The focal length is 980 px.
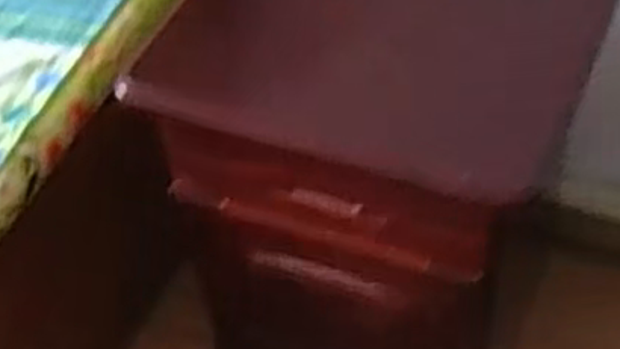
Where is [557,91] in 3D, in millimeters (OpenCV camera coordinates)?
(277, -93, 1089)

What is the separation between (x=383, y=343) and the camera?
1125 mm

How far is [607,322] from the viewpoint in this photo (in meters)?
1.416

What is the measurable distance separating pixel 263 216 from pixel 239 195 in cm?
3.4

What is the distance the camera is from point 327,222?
3.299 feet

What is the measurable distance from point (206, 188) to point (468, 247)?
0.290 metres

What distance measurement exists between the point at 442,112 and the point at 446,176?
7.4cm

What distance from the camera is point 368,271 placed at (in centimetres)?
106.1

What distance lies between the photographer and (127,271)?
4.536ft

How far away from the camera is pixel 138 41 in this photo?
1.183 meters

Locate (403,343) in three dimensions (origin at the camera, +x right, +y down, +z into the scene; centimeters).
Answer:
(10.7, 19.4, 110.4)

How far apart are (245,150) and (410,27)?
265mm

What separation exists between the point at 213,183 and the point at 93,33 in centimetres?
28.2

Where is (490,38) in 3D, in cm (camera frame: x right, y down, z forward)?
(20.2, -15.1, 109.5)

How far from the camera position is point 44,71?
1138 mm

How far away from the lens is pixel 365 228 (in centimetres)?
98.9

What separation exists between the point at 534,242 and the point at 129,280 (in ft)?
1.860

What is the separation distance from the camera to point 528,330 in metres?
1.403
